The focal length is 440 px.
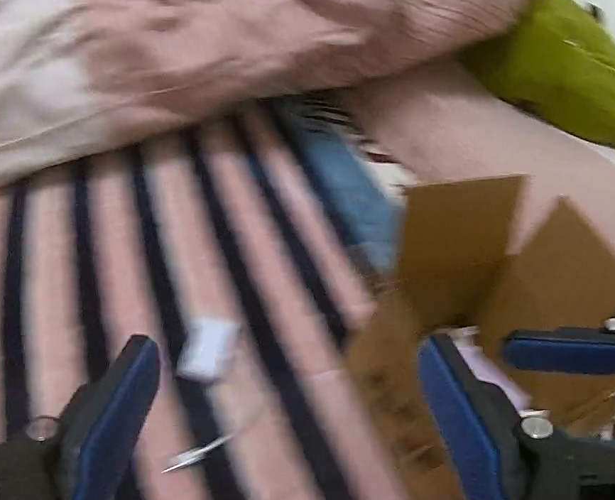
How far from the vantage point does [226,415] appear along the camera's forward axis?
30.3 centimetres

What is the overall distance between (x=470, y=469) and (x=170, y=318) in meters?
0.304

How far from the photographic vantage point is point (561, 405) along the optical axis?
0.296 metres

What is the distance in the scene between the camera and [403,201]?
25.9cm

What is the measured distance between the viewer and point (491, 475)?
71 millimetres

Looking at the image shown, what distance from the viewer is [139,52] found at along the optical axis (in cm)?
40.4

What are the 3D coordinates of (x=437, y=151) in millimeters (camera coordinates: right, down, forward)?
(170, -126, 537)

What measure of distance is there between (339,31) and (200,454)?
459mm

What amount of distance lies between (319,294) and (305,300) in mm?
15

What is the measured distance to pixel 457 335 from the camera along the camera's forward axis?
15.00 inches

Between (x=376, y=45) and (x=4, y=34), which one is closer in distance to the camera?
(x=4, y=34)

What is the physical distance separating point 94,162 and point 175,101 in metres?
0.119

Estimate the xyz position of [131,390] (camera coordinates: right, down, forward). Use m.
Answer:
(-0.042, 0.034, 0.095)

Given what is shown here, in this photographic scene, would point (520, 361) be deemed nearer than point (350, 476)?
Yes

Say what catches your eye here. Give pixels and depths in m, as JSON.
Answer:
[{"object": "pink pillow", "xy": [491, 143], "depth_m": 0.530}, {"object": "open cardboard box", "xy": [491, 270], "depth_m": 0.345}, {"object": "green plush", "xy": [569, 79], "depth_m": 0.543}]

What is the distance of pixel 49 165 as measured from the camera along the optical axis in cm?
40.0

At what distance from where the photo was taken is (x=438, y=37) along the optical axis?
1.737 feet

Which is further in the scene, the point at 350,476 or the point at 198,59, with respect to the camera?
the point at 198,59
